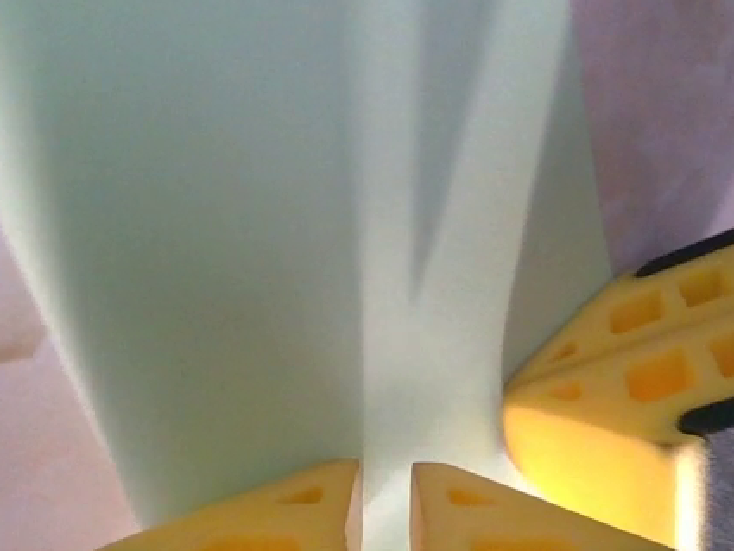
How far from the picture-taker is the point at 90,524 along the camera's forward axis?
8.6 centimetres

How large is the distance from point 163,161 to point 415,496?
0.176ft

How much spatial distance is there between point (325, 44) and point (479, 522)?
6.3 cm

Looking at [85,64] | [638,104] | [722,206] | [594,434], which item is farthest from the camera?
[722,206]

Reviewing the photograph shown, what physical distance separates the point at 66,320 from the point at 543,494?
0.08 metres

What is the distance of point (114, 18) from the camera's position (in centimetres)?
7.6

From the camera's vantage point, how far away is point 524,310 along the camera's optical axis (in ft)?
0.40

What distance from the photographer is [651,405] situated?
0.317ft

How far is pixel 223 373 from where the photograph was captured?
3.61 inches

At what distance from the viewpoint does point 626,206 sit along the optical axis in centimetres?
13.3

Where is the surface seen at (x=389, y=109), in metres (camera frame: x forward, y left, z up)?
(0.098, -0.003, 0.024)

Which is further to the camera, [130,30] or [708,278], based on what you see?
[708,278]

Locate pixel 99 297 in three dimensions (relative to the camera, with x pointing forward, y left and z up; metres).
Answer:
(0.081, 0.032, -0.003)

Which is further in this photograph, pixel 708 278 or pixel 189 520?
pixel 708 278

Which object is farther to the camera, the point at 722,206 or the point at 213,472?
the point at 722,206

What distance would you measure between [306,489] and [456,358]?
40mm

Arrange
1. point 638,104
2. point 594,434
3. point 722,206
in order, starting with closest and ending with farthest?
point 594,434
point 638,104
point 722,206

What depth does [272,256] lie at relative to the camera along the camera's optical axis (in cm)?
9.2

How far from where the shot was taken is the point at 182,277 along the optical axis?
0.282ft

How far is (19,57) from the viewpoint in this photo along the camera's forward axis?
71mm

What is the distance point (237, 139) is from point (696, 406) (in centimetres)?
7.1

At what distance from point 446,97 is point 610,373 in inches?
1.99

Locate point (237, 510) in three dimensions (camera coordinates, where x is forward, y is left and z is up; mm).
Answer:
(78, 15, -26)
